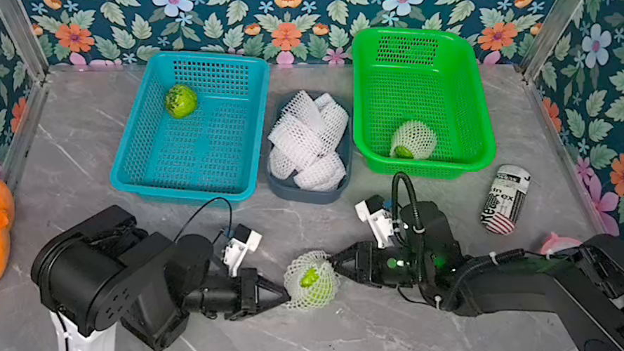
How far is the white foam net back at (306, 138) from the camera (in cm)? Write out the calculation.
Endpoints: (305, 185), (308, 91)
Physical size ≈ 19.7 cm
Apparent size = √((308 - 305)² + (185 - 91)²) = 94 px
Focal length ≈ 510 px
Distance from the camera = focal length · physical size / apparent size = 510 · 19.7 / 94 = 106.9 cm
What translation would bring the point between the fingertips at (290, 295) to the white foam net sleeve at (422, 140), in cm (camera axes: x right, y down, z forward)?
26.5, -25.0, 14.3
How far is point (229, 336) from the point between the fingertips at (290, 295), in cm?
12.0
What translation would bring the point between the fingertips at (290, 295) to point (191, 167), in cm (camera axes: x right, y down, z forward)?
-18.8, -19.4, 18.8
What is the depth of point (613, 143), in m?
1.003
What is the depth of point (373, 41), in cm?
117.0
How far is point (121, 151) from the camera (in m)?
0.953
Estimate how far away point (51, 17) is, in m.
1.147
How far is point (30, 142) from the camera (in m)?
1.109
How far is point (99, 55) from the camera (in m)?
1.231
